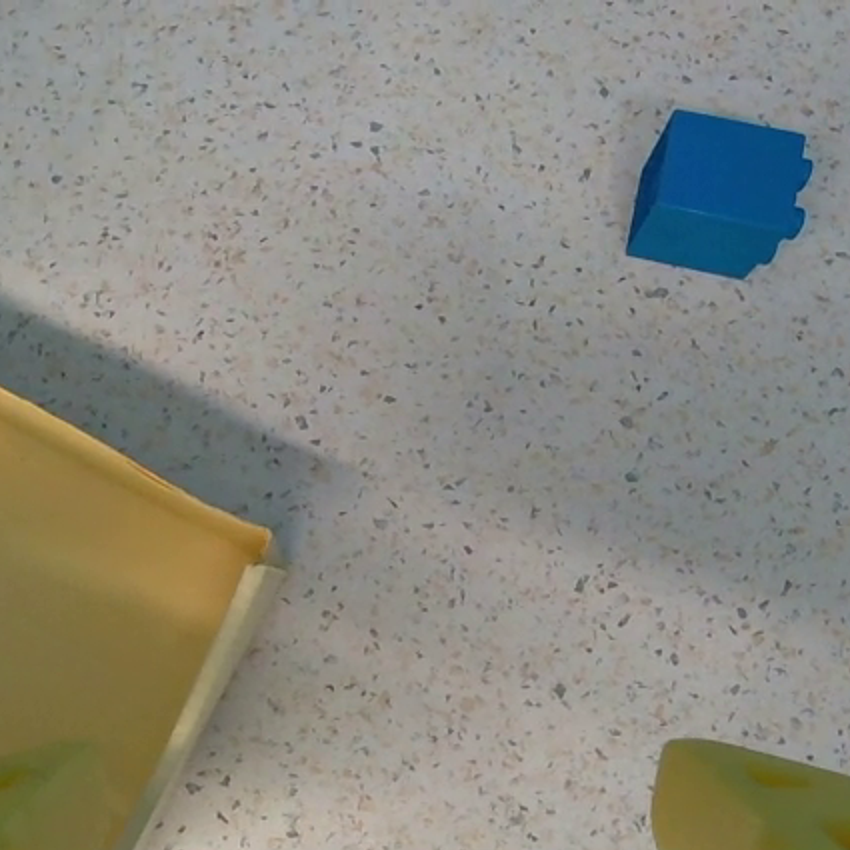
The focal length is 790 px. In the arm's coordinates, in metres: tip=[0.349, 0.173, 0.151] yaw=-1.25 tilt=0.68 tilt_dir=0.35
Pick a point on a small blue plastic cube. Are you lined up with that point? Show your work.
Small blue plastic cube: pixel (719, 193)
Going straight down, the gripper lands at: (387, 709)
Gap right in the picture ≈ 0.096 m
Gap up in the picture ≈ 0.143 m
Picture right, in the arm's axes = (cos(yaw), sin(yaw)) = (cos(-1.25), sin(-1.25)) = (0.315, -0.949)
Picture up, in the arm's axes = (-sin(yaw), cos(yaw)) = (0.949, 0.315)
Move = gap right * picture right + gap up * picture up = 0.096 * (0.315, -0.949) + 0.143 * (0.949, 0.315) = (0.166, -0.046) m
Target = tip + move = (0.349, 0.173) + (0.166, -0.046) = (0.515, 0.127) m
Length of the move = sqrt(0.166^2 + (-0.046)^2) = 0.172 m
Lined up (within 0.02 m)? 0.172 >= 0.02, so no
